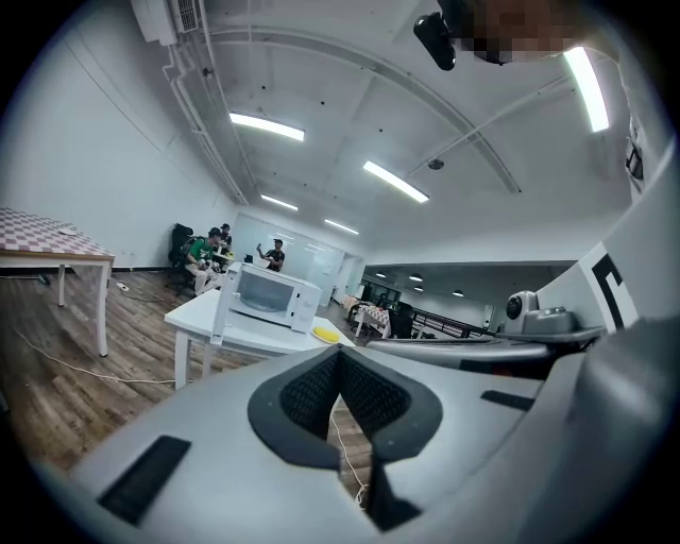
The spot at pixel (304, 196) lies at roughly 574.3 centimeters from the camera.
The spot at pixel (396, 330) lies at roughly 221.0 centimeters from the camera.
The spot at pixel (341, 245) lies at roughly 615.9 centimeters from the camera.
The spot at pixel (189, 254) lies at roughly 217.5 centimeters from the camera.
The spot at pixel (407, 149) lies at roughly 238.0 centimeters from the camera.
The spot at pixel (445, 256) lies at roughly 319.9 centimeters from the camera.
